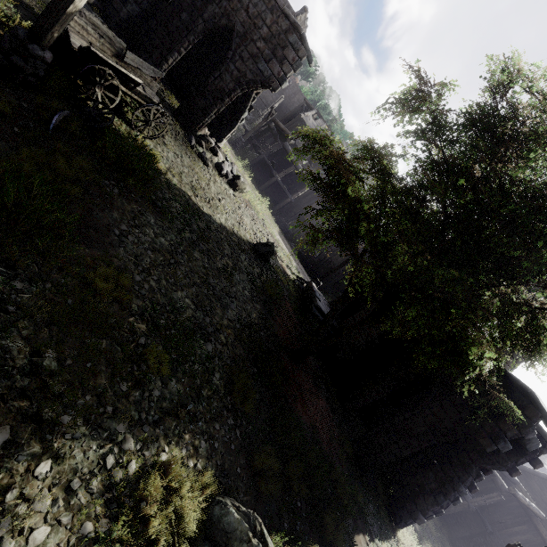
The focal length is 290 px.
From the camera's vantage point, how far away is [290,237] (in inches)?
1051

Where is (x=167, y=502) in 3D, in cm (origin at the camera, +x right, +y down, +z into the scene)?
(-148, 317, 399)

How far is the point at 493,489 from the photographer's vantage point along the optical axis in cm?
2024

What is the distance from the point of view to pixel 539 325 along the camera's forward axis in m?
9.27

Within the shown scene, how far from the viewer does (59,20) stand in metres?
5.68

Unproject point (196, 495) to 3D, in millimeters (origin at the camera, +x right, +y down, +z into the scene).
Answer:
(-1169, 3349, 4337)

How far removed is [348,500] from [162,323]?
775 cm

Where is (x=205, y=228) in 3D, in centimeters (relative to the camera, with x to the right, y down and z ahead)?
(-250, -166, 1038)

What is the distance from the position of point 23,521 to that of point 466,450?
605 inches

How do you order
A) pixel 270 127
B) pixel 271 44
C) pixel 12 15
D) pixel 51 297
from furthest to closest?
pixel 270 127 → pixel 271 44 → pixel 12 15 → pixel 51 297

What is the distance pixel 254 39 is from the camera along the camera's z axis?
12.6 meters

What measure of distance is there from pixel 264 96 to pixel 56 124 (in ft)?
181

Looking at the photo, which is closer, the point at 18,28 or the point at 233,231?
the point at 18,28

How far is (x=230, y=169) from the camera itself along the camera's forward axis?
16610mm

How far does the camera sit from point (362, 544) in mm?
8451

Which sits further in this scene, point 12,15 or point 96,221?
point 12,15

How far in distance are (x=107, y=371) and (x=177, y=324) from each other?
202 centimetres

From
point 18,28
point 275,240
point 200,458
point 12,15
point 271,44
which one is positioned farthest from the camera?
point 275,240

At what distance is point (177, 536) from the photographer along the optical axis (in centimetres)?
384

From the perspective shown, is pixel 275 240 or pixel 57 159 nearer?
pixel 57 159

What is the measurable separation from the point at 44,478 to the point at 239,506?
9.15ft

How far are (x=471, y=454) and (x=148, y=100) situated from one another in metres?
18.4

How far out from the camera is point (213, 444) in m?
5.43
